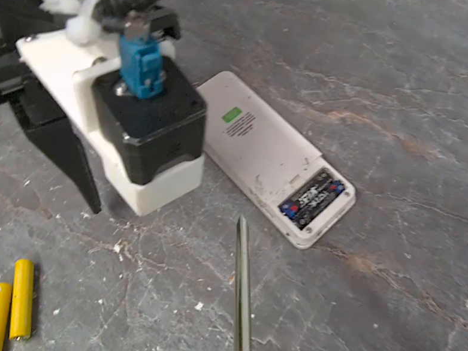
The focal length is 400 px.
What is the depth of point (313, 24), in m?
0.37
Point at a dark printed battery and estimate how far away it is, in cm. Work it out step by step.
Location: (302, 206)
Opposite edges: (289, 219), (335, 179)
Size in pixels = √((335 - 289)² + (219 - 179)²) = 61 px
True size ≈ 4.1 cm
Distance from the camera = focal length · true size / size in pixels = 400 · 4.1 / 61 = 26.9 cm
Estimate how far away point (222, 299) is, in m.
0.24
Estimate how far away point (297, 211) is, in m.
0.26
